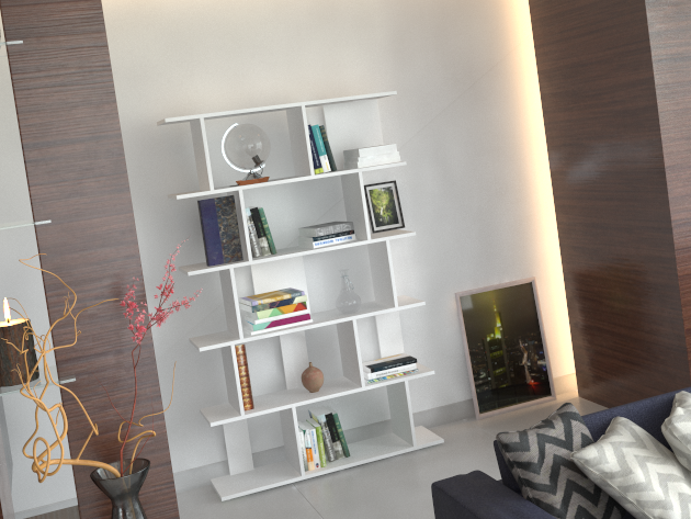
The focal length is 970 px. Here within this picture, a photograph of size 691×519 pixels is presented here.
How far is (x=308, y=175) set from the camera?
4.74 m

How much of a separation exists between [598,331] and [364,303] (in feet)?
4.11

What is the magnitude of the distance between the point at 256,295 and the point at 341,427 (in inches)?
34.3

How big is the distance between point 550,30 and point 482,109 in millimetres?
570

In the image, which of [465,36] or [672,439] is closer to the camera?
[672,439]

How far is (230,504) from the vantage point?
15.3 ft

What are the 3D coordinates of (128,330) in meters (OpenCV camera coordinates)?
(-0.41, 0.13, 1.87)

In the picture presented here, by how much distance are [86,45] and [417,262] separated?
11.7 ft

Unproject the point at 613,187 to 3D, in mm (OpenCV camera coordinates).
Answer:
(1334, -358, 4741)

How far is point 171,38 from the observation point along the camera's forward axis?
4749 millimetres

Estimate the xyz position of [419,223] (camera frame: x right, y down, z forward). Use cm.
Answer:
(40, -20, 522)

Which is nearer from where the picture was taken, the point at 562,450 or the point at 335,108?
the point at 562,450

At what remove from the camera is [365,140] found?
5063mm

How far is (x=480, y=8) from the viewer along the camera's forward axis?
5.24 m

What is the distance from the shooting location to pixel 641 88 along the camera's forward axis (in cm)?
438

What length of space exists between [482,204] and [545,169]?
0.45 meters

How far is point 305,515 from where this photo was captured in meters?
4.38

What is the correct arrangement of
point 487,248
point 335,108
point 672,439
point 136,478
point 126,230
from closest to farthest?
1. point 126,230
2. point 672,439
3. point 136,478
4. point 335,108
5. point 487,248

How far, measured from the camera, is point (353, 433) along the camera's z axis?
5.19 metres

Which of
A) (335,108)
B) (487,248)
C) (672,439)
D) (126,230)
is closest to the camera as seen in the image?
(126,230)

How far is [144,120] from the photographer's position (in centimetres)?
474

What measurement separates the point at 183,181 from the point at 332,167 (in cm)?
74

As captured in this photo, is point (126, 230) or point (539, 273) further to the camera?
point (539, 273)
